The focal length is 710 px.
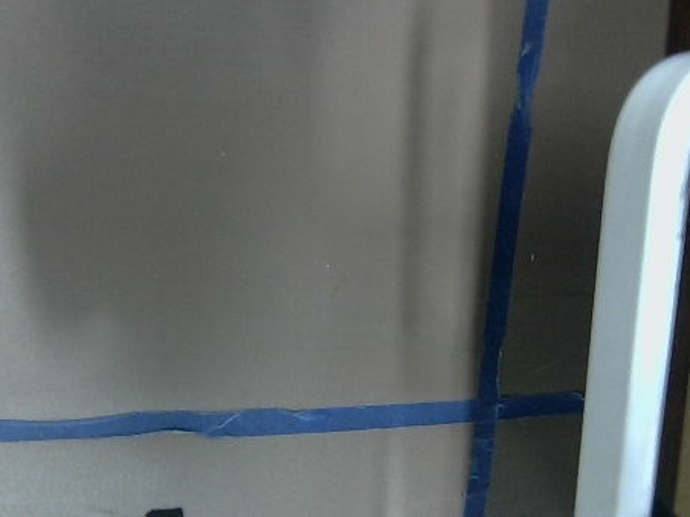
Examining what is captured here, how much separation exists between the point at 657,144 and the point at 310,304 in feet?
0.483

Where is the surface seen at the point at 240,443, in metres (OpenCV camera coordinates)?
(-0.040, 0.071, 0.270)

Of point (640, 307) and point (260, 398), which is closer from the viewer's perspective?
point (640, 307)

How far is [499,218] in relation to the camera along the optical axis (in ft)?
0.940

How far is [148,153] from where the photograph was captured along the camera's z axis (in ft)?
0.788

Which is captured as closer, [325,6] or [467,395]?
[325,6]

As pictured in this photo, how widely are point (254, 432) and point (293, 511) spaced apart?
0.039m

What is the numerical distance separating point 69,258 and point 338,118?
0.106 metres

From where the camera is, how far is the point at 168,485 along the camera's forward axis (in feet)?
0.868

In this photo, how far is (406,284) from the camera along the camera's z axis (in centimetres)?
27.9

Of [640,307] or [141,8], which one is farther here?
[141,8]

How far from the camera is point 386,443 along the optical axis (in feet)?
0.949

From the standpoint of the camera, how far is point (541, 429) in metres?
0.313

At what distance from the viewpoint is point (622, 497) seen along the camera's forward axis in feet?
0.470

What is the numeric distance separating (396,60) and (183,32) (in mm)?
77

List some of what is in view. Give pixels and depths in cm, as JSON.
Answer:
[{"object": "metal handle", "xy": [628, 357], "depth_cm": 15.1}]

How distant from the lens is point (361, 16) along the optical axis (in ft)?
0.833

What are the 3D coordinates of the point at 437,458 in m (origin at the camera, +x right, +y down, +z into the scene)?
(0.039, 0.085, 0.298)
